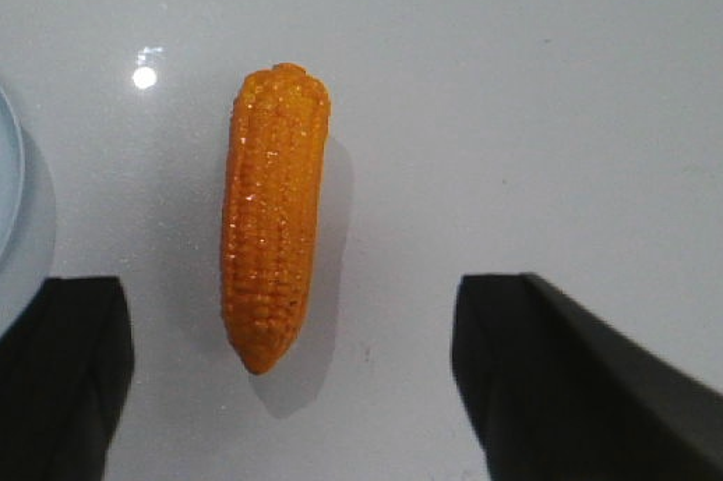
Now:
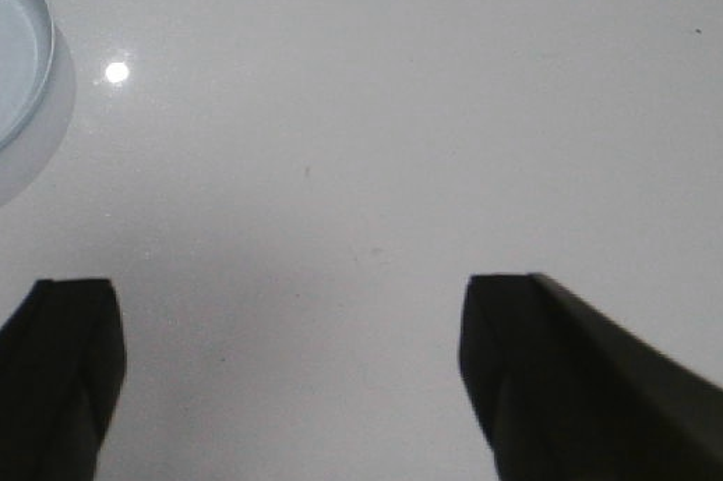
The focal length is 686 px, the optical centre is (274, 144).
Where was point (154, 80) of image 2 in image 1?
[155, 216]
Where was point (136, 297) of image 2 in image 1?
out of view
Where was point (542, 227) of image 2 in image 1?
hidden
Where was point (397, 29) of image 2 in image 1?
[475, 136]
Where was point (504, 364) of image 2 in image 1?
on the gripper
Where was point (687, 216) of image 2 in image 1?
out of view
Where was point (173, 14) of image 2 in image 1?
[179, 122]
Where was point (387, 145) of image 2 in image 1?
hidden
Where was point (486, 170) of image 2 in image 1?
hidden
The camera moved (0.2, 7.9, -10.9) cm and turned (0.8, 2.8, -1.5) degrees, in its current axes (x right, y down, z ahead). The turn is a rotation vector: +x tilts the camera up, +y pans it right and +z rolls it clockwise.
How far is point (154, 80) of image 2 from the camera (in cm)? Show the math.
Same point in image 1: (155, 216)
Lens distortion: small
With the camera's turn undone = (155, 216) rotated by (-0.8, -2.8, 1.5) degrees = (118, 223)
Disparity in y = 223 - 80 = 143 px
Pixels from centre = 223 - 144 = 79 px
Depth = (focal length * move down - pixels from centre * move ahead) / disparity = (686 * 7.9 - 79 * (-10.9)) / 143 = (5419.4 - (-861.1)) / 143 = 6280.5 / 143 = 43.9 cm
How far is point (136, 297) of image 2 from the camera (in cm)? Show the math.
Same point in image 1: out of view, so can't triangulate
Depth by eye ≈ 38.1 cm
